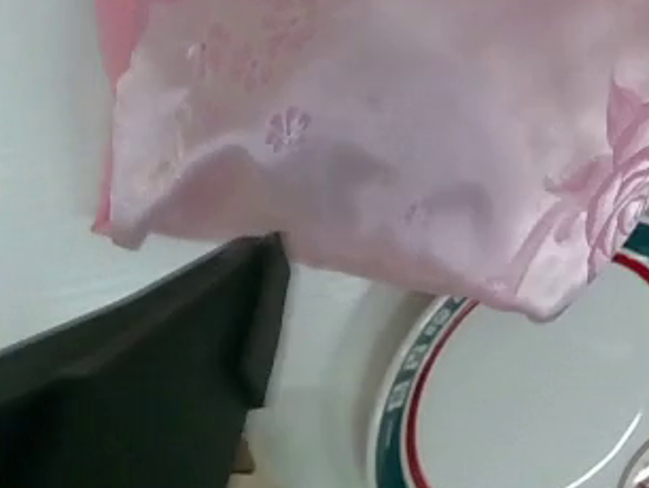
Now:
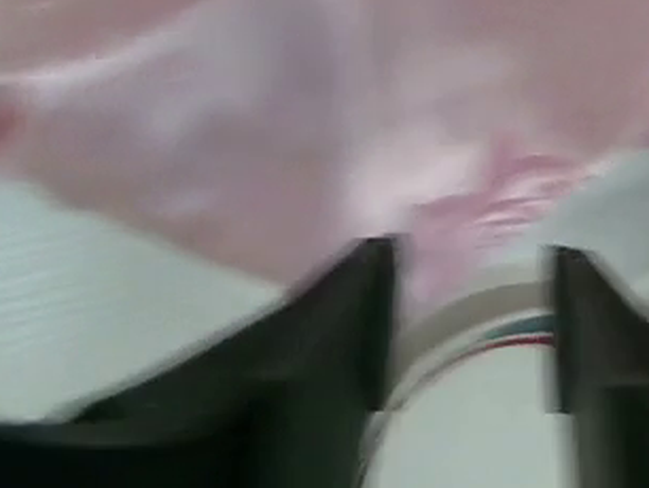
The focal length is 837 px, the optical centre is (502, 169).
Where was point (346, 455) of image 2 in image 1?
on the gripper
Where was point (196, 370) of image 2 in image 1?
on the gripper
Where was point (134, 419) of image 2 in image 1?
on the gripper
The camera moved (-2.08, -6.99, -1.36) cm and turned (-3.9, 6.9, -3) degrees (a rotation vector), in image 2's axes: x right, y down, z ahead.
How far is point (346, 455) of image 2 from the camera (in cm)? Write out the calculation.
In image 1: it moves with the camera, so can't triangulate
Estimated depth ≈ 11.2 cm
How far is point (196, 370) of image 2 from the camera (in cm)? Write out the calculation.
In image 1: it moves with the camera, so can't triangulate
Estimated depth ≈ 8.8 cm
